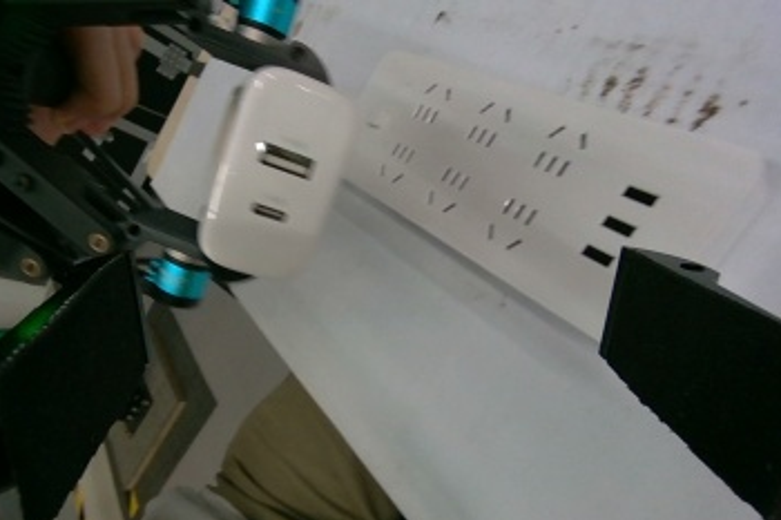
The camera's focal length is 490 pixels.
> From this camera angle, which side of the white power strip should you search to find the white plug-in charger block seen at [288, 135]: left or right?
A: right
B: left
B
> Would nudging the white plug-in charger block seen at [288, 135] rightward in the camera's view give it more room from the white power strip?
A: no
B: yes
A
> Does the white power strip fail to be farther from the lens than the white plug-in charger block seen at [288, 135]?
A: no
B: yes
A
